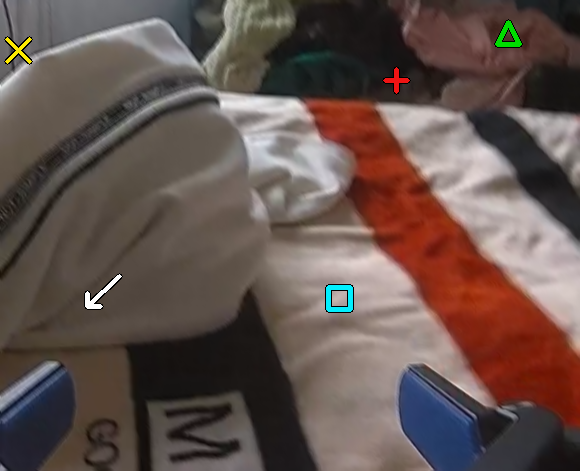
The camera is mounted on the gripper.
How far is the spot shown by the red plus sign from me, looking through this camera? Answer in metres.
Estimated at 1.43m.
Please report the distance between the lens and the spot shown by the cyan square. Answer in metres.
Maybe 0.42m.
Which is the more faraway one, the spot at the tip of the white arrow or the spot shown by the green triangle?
The spot shown by the green triangle.
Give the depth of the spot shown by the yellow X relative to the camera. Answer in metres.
Approximately 1.53m.
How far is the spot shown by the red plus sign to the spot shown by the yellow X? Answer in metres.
Estimated: 1.02m.
